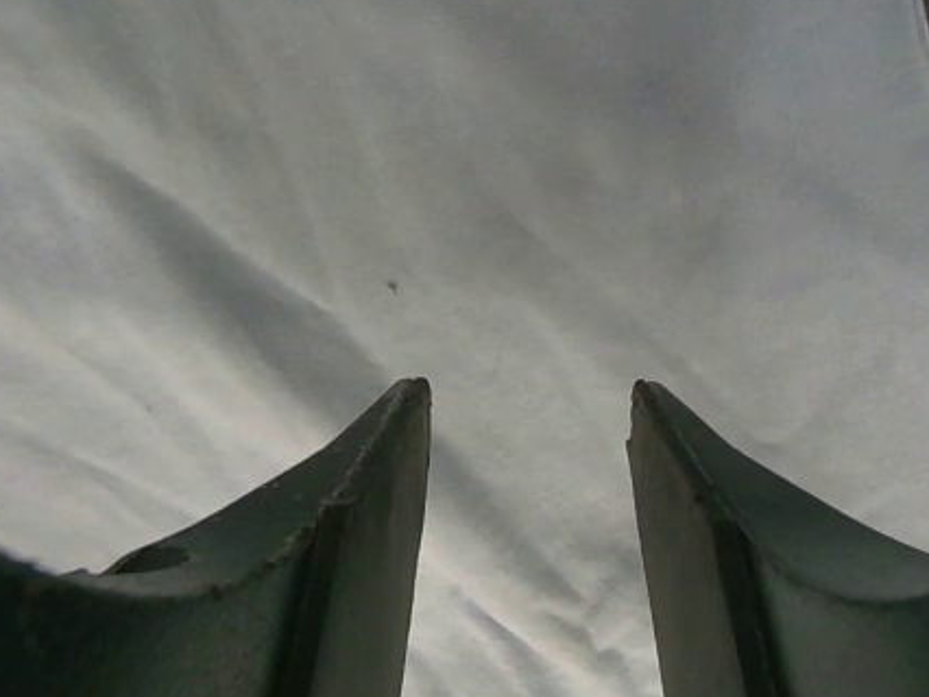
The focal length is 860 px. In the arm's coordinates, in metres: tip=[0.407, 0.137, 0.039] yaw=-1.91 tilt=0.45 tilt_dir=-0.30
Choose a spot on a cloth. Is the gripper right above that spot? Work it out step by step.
Cloth: pixel (269, 92)
Spot straight below the gripper: (530, 331)
Gap right in the image: about -0.046 m
Gap up in the image: about 0.049 m
Image right, in the arm's axes = (cos(yaw), sin(yaw)) = (cos(-1.91), sin(-1.91)) = (-0.333, -0.943)
Image up, in the arm's axes = (-sin(yaw), cos(yaw)) = (0.943, -0.333)
Move = gap right * image right + gap up * image up = -0.046 * (-0.333, -0.943) + 0.049 * (0.943, -0.333) = (0.062, 0.027) m
New position = tip + move = (0.407, 0.137) + (0.062, 0.027) = (0.469, 0.164) m
Distance to move = sqrt(0.062^2 + 0.027^2) = 0.068 m
Lined up (within 0.02 m)? 0.068 >= 0.02, so no
